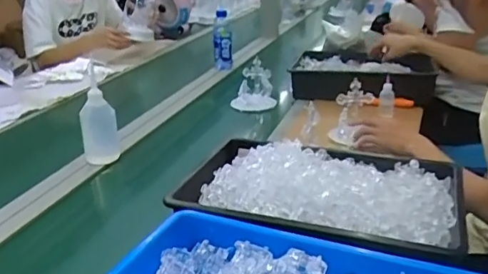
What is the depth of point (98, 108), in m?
1.089
